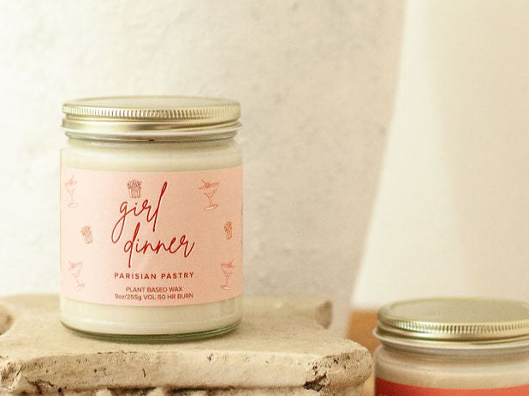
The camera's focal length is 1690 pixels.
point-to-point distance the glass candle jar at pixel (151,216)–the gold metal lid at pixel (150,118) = 3.9 cm
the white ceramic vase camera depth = 80.0 cm
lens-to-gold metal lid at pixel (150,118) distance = 67.5 cm
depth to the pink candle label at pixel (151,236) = 67.6 cm
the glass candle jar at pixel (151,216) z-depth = 67.6 cm
